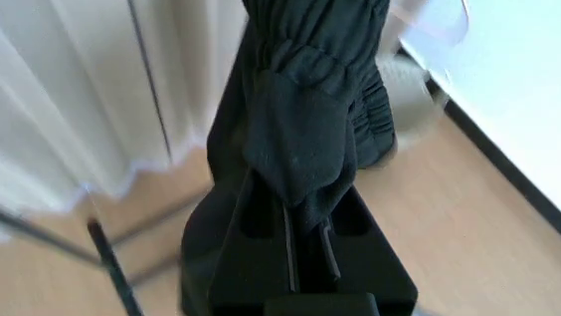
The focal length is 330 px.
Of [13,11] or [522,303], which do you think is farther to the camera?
[522,303]

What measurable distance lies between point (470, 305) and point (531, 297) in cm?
27.5

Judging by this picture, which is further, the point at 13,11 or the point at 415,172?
the point at 415,172

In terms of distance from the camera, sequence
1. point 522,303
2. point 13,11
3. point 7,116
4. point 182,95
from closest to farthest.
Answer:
1. point 13,11
2. point 7,116
3. point 182,95
4. point 522,303

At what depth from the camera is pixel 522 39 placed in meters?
1.30

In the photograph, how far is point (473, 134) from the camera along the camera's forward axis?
5.458ft

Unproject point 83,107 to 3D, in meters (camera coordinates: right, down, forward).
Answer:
(-0.507, -0.130, 0.803)

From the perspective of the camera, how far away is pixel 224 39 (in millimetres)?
907

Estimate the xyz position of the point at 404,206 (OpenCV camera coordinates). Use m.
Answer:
(0.545, 0.214, 1.442)

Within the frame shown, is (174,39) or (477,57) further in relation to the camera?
(477,57)

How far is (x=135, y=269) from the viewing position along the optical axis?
1138mm

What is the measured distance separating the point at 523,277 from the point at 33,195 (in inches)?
73.53

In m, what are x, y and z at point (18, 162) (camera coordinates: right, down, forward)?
(-0.703, 0.014, 0.831)

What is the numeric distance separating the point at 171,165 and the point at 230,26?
0.68m

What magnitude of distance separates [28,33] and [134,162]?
660mm

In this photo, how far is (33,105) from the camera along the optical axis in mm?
701

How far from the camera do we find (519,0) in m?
1.25

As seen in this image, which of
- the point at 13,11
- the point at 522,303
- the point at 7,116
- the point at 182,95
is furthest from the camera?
the point at 522,303

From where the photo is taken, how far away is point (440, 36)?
1578mm

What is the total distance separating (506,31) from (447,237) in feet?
2.91

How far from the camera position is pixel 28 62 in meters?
0.62

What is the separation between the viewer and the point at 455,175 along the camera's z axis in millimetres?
1565

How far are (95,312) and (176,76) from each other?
83.1cm
